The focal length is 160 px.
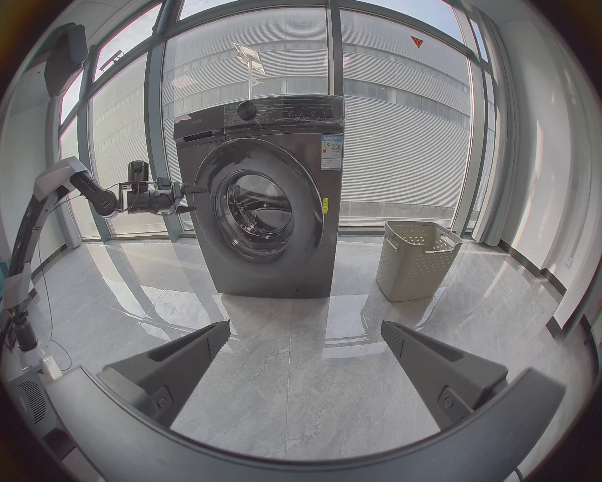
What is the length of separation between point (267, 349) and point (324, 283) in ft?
1.229

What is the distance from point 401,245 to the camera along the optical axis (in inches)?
24.52

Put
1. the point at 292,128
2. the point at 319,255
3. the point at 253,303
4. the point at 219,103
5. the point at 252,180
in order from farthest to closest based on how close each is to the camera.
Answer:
the point at 219,103 → the point at 253,303 → the point at 319,255 → the point at 252,180 → the point at 292,128

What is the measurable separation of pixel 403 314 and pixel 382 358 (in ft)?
0.875

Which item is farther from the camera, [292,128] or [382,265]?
[382,265]

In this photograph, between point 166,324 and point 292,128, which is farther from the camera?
point 166,324

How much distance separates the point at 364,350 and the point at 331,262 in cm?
38.4

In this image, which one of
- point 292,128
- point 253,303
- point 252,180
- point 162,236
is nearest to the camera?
point 292,128

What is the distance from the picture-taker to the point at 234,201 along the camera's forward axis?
576 millimetres

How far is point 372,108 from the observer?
3.024 feet

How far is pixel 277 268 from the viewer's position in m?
0.687

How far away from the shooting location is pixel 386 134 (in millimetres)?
1021

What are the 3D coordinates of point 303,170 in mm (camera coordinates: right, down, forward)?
(3, -225, 499)

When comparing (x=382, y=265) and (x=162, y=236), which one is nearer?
(x=382, y=265)

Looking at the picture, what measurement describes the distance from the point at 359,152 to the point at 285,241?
96.0 cm

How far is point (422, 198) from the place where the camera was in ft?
4.276

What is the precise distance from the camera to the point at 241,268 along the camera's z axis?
2.255 ft

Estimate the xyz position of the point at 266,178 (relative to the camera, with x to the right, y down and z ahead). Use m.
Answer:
(-0.122, -0.214, 0.529)

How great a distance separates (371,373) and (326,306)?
363mm

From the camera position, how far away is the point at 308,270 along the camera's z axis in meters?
0.691

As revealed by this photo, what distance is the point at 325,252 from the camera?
645 mm

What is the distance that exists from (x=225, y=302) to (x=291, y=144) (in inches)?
30.46

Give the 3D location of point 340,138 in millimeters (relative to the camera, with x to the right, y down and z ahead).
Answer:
(120, -317, 446)
